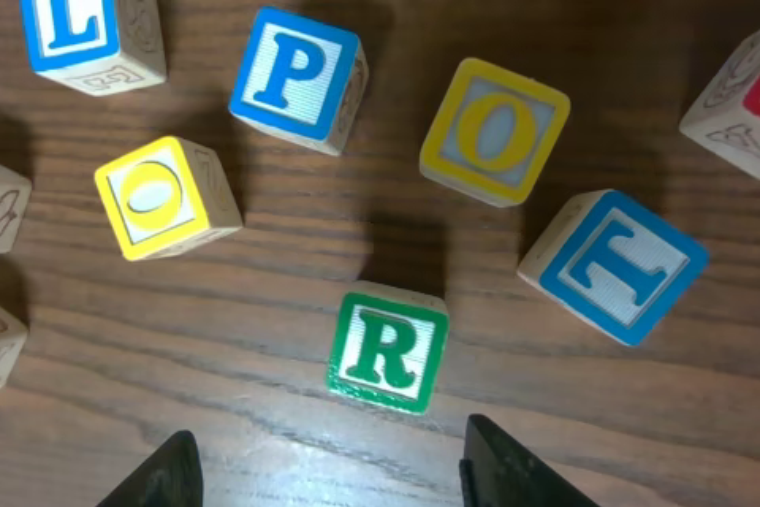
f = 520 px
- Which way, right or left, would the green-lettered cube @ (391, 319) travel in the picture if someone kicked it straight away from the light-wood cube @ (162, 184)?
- right
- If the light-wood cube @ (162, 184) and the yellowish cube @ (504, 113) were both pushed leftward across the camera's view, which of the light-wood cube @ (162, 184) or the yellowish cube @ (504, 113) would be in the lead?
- the light-wood cube
